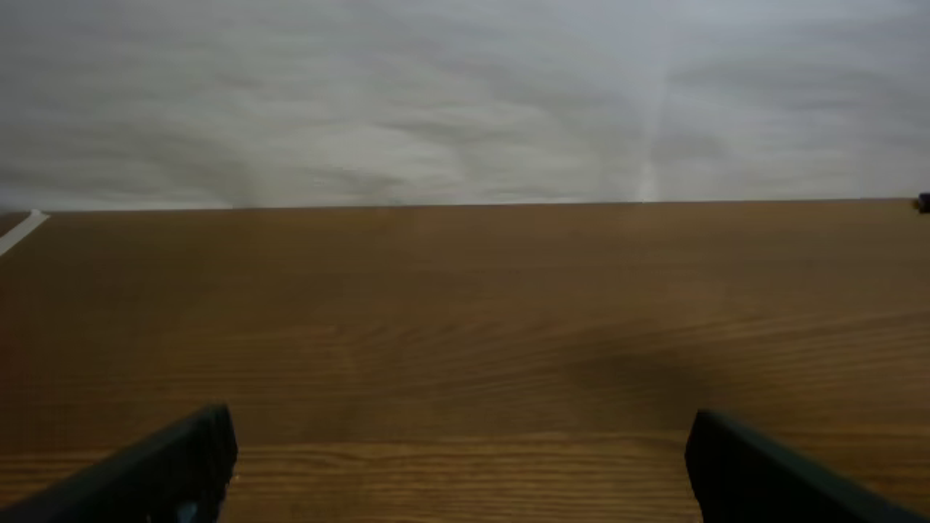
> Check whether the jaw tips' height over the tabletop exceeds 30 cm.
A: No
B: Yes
A
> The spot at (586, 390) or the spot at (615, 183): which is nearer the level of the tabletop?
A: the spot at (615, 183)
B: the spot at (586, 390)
B
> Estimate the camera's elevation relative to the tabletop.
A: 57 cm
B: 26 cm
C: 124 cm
B
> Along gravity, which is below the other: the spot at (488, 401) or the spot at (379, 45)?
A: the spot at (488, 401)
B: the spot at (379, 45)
A
